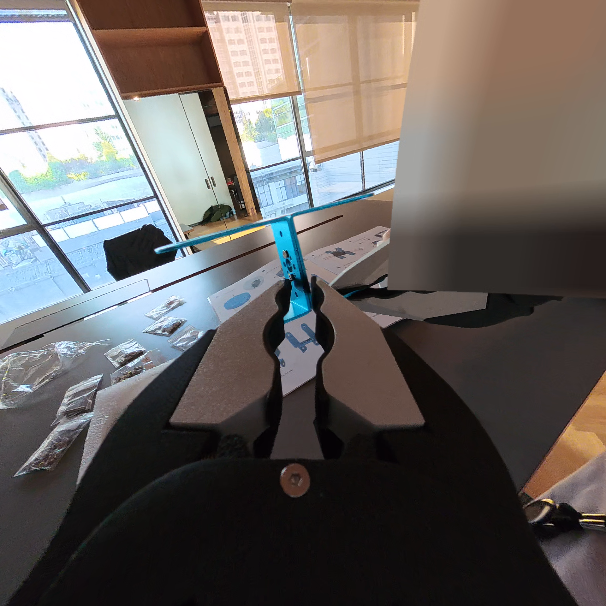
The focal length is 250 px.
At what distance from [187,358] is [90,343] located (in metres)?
0.440

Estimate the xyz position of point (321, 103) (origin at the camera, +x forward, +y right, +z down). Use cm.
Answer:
(353.9, 25.7, -278.3)

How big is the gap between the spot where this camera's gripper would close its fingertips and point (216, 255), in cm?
55.7

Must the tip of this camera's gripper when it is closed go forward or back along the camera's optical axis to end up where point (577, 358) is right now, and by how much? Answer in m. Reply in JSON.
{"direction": "forward", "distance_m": 0.066}

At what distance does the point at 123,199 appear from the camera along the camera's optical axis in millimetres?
2930

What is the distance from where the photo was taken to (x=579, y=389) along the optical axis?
19.7cm

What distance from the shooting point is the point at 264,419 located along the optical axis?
0.072m

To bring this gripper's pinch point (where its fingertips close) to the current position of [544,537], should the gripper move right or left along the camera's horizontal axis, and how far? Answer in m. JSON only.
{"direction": "right", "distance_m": 0.140}

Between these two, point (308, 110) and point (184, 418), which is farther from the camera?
point (308, 110)

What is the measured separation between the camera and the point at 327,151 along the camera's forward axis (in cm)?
384.7

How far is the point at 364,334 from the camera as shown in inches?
3.65

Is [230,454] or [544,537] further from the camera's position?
[544,537]

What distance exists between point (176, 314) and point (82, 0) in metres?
3.348

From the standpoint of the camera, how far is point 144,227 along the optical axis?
2460 millimetres

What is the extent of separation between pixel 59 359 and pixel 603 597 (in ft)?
1.859

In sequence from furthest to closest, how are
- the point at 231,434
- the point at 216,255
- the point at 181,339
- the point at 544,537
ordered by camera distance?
the point at 216,255 > the point at 181,339 > the point at 544,537 > the point at 231,434

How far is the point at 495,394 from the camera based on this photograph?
0.680 feet

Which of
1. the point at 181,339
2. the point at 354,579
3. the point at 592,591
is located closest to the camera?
the point at 354,579

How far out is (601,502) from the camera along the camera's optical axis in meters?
0.147

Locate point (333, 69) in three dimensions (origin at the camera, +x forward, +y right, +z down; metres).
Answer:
(3.457, 0.414, -3.174)

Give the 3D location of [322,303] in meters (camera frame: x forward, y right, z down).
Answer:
(0.111, 0.008, 0.000)

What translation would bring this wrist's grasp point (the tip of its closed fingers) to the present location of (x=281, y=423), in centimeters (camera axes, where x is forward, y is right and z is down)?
(7.2, -1.9, 12.1)

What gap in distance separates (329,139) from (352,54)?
3.503ft

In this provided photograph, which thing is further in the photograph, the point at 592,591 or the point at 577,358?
the point at 577,358

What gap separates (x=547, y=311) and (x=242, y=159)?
3.160 meters

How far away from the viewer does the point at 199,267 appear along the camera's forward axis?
60.5 cm

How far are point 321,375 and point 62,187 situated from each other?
3759 millimetres
